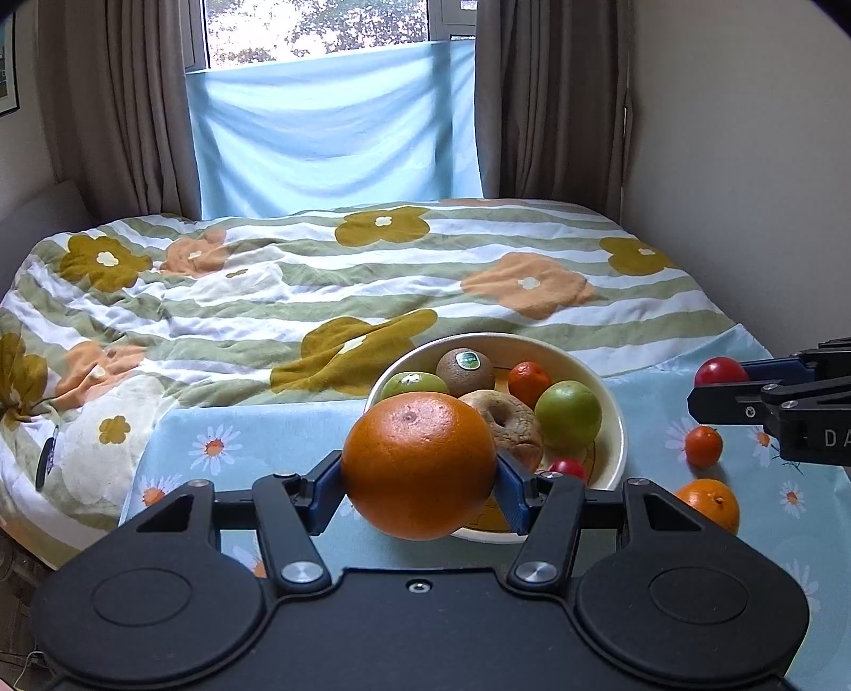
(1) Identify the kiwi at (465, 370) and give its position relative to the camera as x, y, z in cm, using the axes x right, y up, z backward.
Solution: [3.7, -0.2, -31.6]
